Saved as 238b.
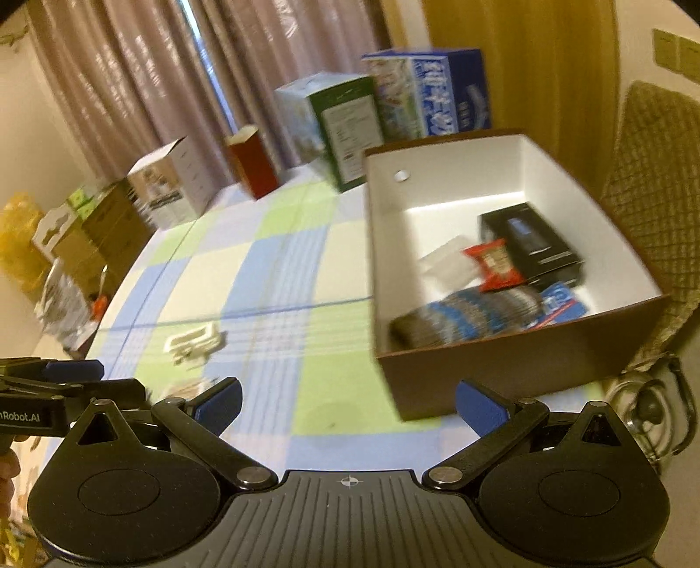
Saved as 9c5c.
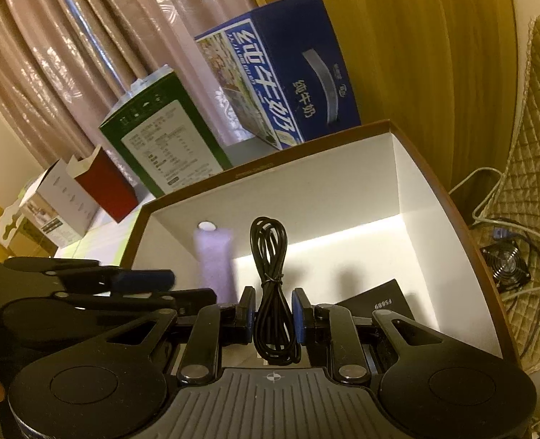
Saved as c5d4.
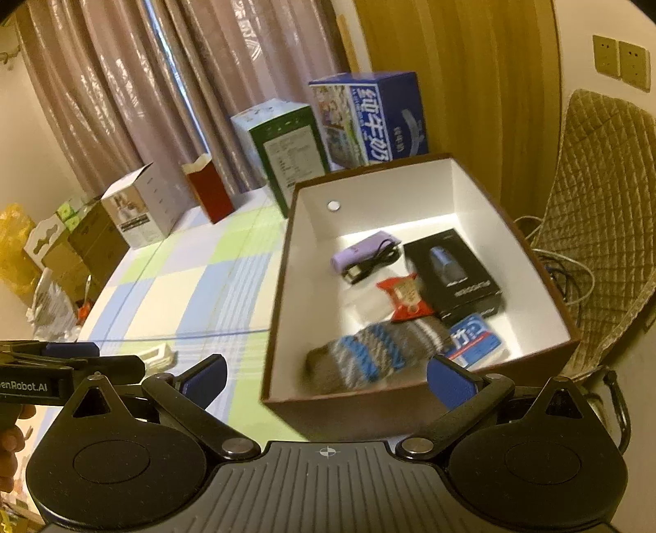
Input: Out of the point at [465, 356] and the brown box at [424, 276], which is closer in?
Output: the point at [465, 356]
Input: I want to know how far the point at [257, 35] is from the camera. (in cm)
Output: about 101.4 cm
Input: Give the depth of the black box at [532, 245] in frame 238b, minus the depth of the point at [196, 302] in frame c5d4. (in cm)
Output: -18.2 cm
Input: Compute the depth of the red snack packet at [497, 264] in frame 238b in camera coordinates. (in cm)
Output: about 31.6 cm
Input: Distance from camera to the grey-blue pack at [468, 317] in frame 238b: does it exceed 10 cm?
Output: yes
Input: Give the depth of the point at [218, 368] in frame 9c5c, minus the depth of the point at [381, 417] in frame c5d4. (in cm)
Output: -16.8 cm
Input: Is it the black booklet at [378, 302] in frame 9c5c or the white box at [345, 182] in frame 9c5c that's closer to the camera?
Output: the black booklet
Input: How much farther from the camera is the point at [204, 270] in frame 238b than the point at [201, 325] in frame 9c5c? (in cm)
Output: 47.3 cm
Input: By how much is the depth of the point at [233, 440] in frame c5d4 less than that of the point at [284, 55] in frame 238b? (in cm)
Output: 105.2 cm
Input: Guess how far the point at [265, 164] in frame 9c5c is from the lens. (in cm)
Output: about 22.0 cm
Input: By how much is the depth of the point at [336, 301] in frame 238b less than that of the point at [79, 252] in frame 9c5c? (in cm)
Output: 10.6 cm
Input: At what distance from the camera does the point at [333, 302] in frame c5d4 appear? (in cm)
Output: about 41.7 cm
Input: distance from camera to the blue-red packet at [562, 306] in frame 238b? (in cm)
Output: about 27.9 cm
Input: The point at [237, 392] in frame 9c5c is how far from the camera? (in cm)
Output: about 4.9 cm
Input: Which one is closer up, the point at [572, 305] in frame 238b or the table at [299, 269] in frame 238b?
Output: the point at [572, 305] in frame 238b
